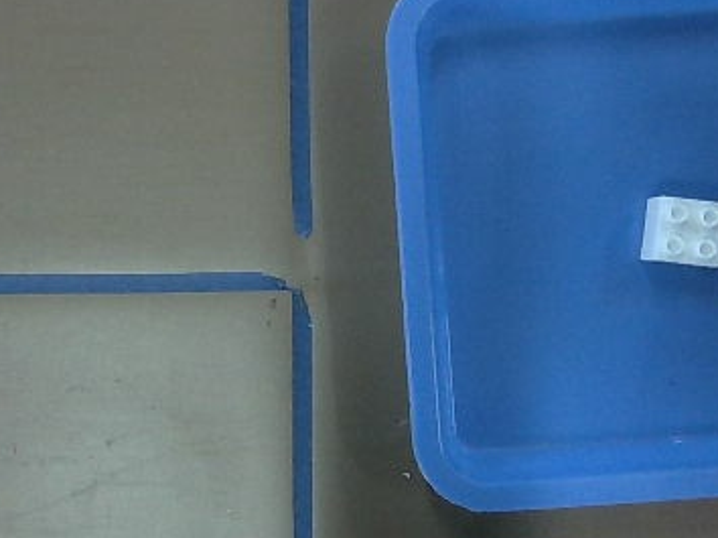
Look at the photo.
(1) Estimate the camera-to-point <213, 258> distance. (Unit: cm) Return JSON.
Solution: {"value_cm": 47.7}
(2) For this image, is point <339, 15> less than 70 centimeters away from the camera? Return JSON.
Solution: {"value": true}
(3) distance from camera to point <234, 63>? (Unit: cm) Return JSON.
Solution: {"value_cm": 46.7}
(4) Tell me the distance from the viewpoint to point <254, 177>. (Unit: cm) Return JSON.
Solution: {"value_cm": 47.3}
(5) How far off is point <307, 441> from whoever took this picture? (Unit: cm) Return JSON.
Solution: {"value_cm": 48.6}
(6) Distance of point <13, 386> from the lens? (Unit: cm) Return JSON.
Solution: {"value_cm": 47.6}
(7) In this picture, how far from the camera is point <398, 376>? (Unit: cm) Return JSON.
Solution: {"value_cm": 48.4}
